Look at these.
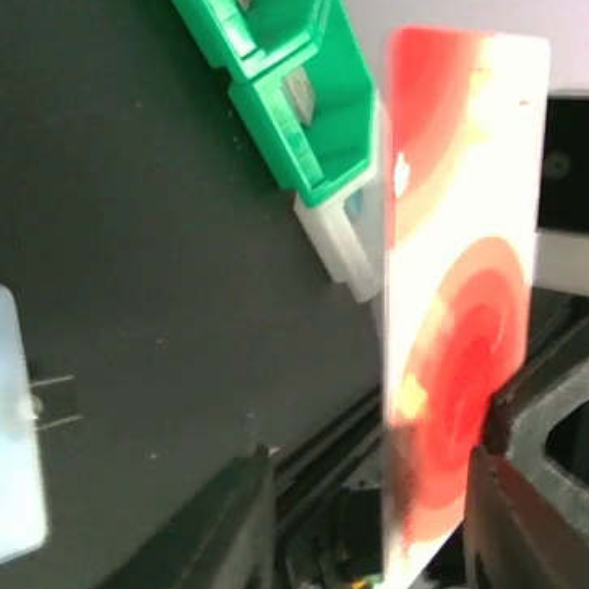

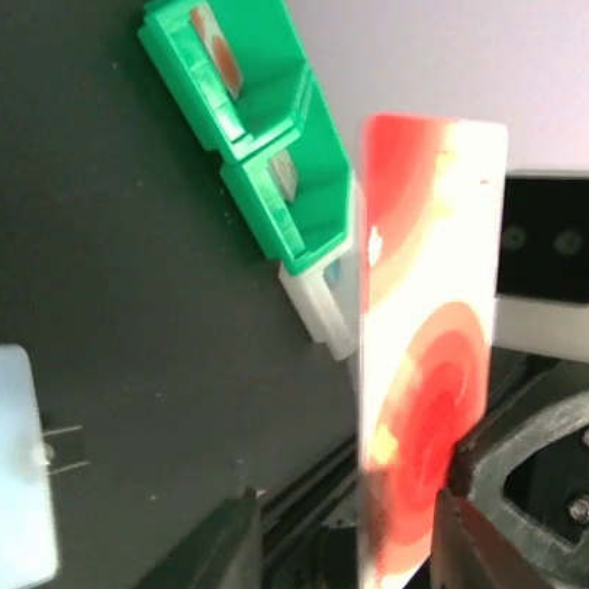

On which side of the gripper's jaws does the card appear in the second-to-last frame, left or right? Right.
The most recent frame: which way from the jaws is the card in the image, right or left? Right.
